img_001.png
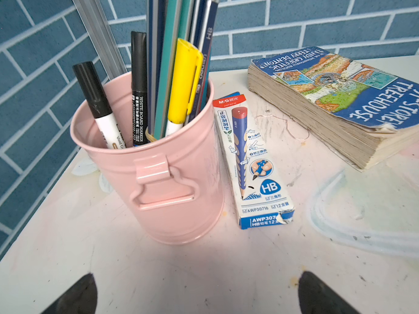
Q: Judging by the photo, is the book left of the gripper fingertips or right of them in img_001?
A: Right
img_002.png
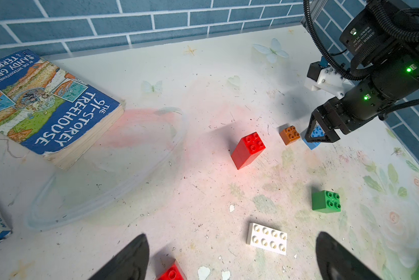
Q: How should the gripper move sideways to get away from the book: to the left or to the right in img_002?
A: Right
